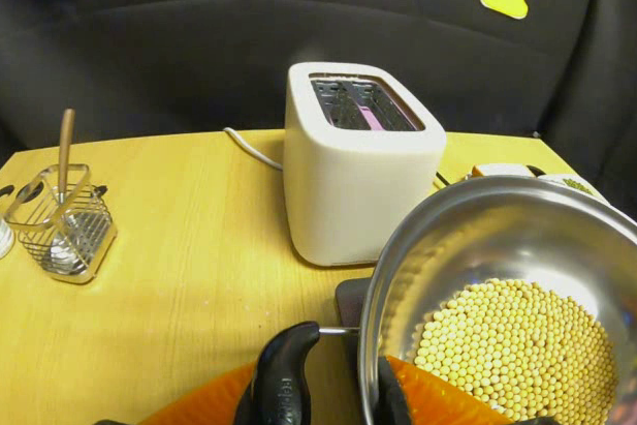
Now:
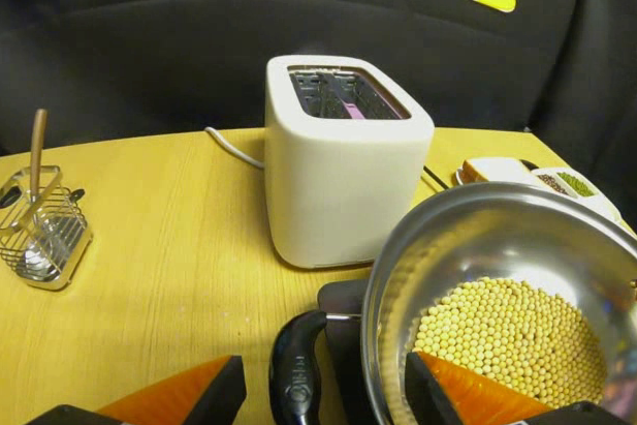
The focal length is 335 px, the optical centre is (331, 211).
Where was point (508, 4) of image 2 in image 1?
[520, 11]
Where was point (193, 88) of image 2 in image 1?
[212, 89]
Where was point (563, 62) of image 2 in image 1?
[573, 69]
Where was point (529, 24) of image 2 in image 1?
[540, 30]
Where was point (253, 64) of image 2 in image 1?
[271, 67]
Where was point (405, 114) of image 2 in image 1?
[419, 125]
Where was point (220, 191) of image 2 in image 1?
[240, 191]
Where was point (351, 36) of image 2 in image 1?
[367, 41]
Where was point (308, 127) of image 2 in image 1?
[329, 136]
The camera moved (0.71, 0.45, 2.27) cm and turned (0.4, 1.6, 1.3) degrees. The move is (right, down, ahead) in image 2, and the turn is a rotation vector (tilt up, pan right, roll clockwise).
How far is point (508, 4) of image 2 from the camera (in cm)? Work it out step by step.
In image 1: (520, 11)
Lens distortion: too large to triangulate
Depth by eye ≈ 54.0 cm
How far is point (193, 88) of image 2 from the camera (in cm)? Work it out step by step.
In image 1: (212, 89)
Lens distortion: too large to triangulate
Depth by eye ≈ 55.3 cm
